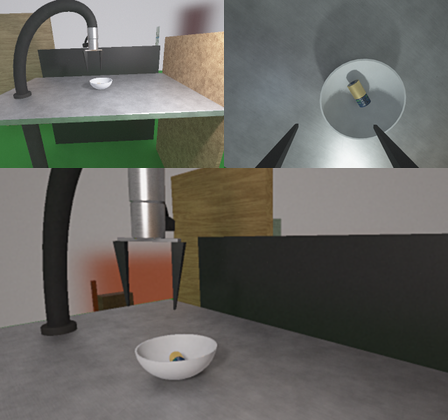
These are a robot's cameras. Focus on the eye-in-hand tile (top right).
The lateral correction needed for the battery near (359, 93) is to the right.
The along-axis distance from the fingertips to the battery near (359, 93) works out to 3.6 in.
